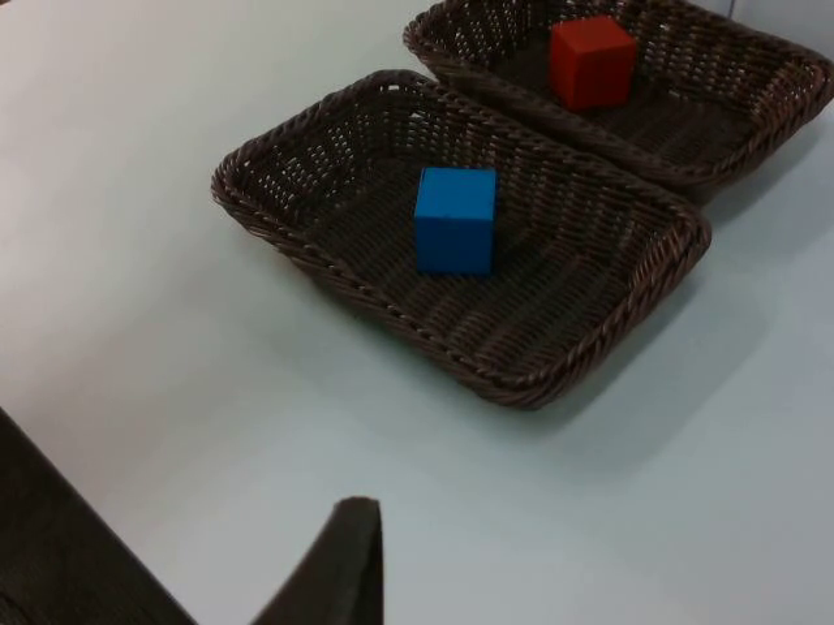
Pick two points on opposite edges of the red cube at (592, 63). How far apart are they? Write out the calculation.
Actual size ≈ 6.6 cm
Edge pixels: (550, 63), (635, 63)
Size in pixels = 635 - 550 = 85 px
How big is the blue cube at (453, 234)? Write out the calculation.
Actual size ≈ 7.0 cm
Edge pixels: (451, 273), (457, 168)
Size in pixels = sqrt((457 - 451)^2 + (273 - 168)^2) = 105 px
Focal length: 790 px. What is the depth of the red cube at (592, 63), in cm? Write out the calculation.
Distance from the camera = focal length * actual size / size in pixels = 790 * 6.6 / 85 = 61.3 cm
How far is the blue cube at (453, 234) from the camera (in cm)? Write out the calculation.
Distance from the camera = focal length * actual size / size in pixels = 790 * 7.0 / 105 = 52.7 cm
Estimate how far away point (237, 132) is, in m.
0.677
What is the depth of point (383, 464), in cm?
45.6
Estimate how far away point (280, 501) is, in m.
0.443
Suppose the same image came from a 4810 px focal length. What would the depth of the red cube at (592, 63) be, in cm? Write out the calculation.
Distance from the camera = focal length * actual size / size in pixels = 4810 * 6.6 / 85 = 373.5 cm
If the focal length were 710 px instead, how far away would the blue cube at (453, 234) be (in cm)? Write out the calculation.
Distance from the camera = focal length * actual size / size in pixels = 710 * 7.0 / 105 = 47.3 cm
